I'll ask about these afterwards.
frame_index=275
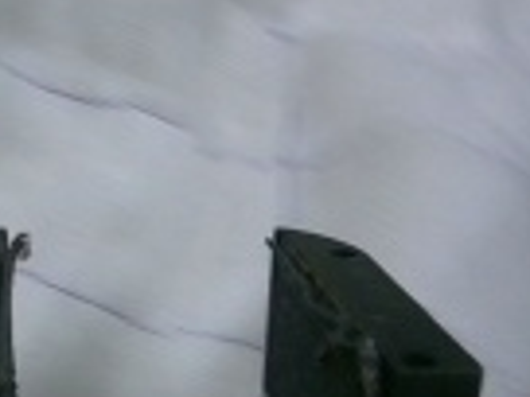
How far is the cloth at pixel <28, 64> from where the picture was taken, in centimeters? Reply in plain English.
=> The camera is 18.7 centimeters from the cloth at pixel <28, 64>.
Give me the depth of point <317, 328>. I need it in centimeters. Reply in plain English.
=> That's 9.1 centimeters.
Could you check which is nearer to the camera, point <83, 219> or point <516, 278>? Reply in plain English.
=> Point <83, 219>, I think.
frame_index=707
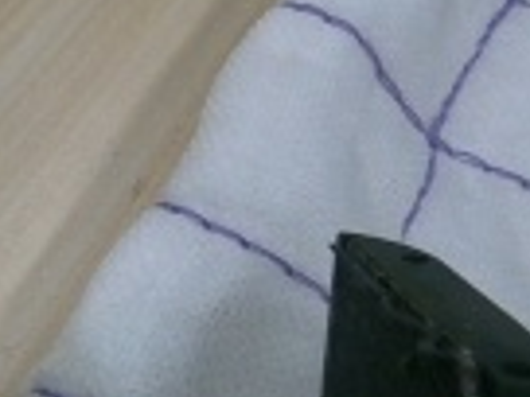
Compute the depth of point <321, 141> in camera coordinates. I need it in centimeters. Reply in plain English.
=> About 14.3 centimeters.
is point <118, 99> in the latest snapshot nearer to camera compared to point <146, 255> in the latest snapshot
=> no
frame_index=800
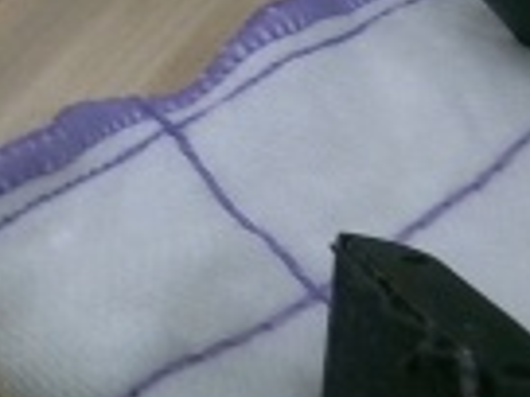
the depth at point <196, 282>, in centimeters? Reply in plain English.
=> The depth is 10.6 centimeters.
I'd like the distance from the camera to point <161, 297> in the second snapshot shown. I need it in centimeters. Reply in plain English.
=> Looks like 12.1 centimeters.
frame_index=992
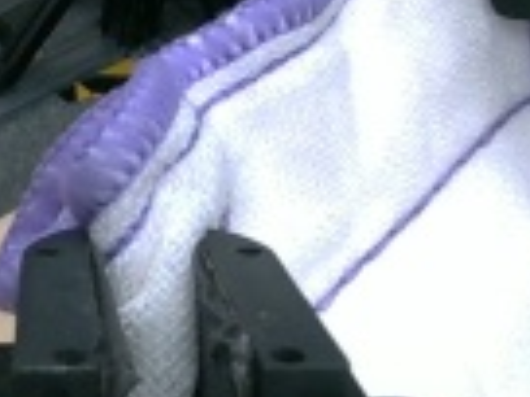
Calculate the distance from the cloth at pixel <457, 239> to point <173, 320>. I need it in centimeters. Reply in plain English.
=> Somewhere around 7.1 centimeters.
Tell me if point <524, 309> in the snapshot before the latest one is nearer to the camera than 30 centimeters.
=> yes
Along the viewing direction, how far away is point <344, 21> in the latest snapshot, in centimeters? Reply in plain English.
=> Roughly 13.4 centimeters.
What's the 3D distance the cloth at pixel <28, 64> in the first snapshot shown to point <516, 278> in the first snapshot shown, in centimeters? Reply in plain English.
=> It's about 11.8 centimeters.
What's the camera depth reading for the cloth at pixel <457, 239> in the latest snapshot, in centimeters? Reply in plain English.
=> About 15.4 centimeters.
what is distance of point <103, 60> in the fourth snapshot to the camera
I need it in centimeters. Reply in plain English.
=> The camera is 146.5 centimeters from point <103, 60> in the fourth snapshot.
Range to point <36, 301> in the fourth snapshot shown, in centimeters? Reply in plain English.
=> Around 8.2 centimeters.
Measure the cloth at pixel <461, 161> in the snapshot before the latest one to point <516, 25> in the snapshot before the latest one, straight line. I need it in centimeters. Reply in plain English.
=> 3.4 centimeters or so.
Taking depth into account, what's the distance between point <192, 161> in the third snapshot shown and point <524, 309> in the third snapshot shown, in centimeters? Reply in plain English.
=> 4.9 centimeters
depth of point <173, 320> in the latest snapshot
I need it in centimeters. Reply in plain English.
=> It's 9.7 centimeters away.
